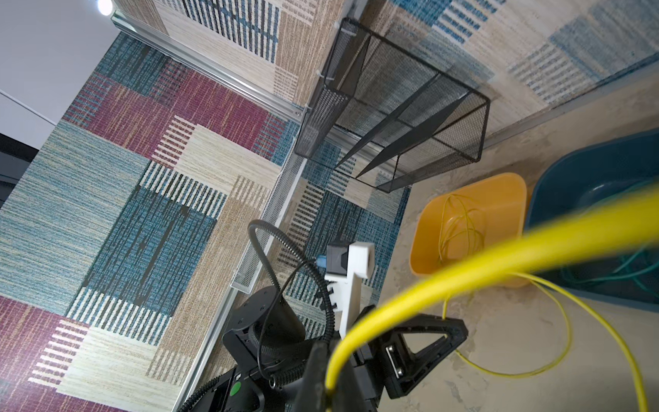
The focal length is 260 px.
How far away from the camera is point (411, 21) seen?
44.7 centimetres

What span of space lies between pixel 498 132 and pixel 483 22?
242 millimetres

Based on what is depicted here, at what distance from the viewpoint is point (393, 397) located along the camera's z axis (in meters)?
0.238

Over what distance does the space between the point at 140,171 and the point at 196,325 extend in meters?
0.407

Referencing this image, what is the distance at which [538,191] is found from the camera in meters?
0.345

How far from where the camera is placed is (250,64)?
69.5 centimetres

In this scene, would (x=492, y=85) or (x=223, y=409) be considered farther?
(x=492, y=85)

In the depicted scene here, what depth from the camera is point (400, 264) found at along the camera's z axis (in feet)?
2.329

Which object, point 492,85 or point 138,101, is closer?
point 492,85

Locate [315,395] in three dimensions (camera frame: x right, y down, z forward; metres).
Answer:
(-0.004, 0.047, 0.068)

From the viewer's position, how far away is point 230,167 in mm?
754

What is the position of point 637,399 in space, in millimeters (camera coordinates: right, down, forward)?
(288, 169, 240)

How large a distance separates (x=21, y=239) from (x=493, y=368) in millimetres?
985

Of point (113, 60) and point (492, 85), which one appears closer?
point (492, 85)

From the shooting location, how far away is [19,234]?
23.50 inches

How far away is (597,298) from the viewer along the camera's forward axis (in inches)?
9.69

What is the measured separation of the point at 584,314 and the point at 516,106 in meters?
0.367
